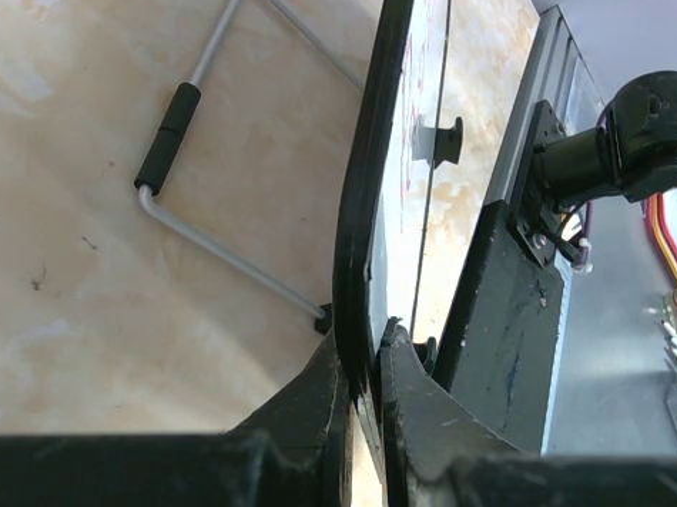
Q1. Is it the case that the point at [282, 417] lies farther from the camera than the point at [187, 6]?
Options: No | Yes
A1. No

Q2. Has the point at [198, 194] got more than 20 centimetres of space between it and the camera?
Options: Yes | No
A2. Yes

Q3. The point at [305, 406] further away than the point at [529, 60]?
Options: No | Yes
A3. No

